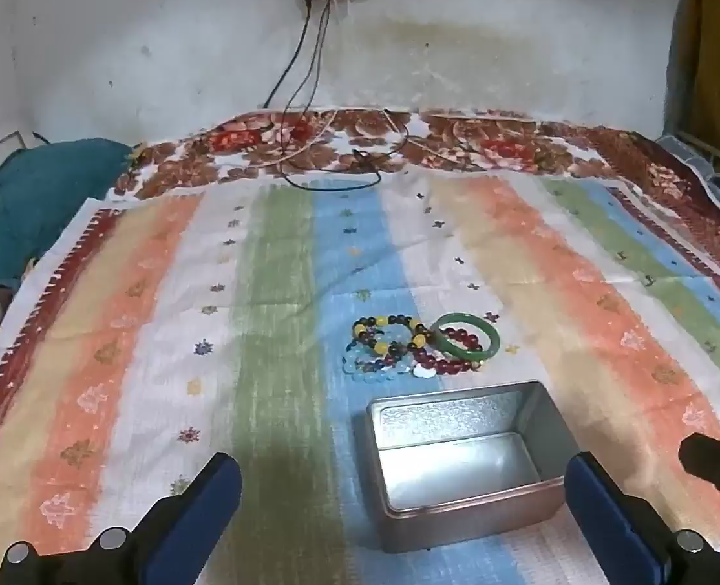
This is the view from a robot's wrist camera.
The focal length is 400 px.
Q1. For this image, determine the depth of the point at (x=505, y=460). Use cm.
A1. 29.3 cm.

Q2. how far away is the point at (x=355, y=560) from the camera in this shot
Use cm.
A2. 22.8 cm.

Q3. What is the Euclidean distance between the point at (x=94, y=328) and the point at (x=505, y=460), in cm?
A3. 50.6 cm.

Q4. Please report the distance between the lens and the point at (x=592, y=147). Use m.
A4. 0.963 m.

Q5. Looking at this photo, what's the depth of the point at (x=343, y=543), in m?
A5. 0.239 m.

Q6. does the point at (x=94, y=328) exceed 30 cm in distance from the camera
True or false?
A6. True.

